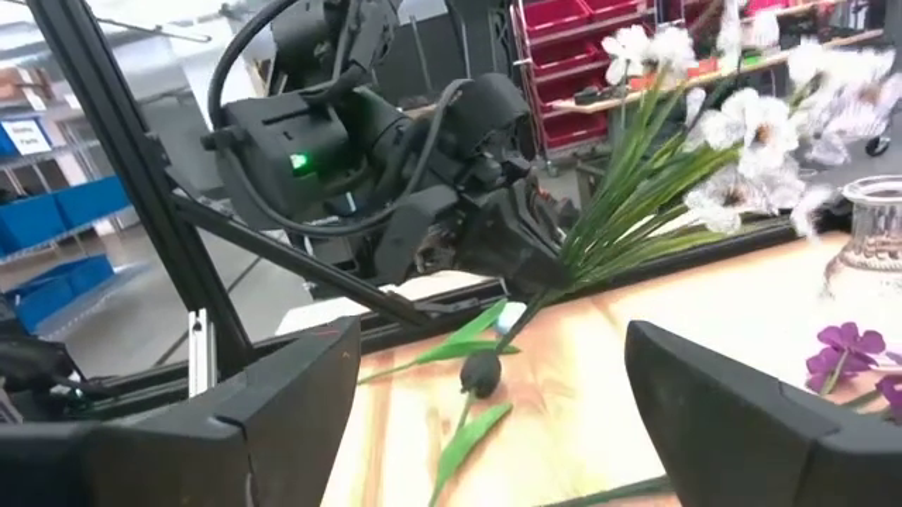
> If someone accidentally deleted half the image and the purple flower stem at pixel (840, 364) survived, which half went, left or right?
left
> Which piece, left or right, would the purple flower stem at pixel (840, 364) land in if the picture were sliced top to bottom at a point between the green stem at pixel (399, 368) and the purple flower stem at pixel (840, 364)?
right
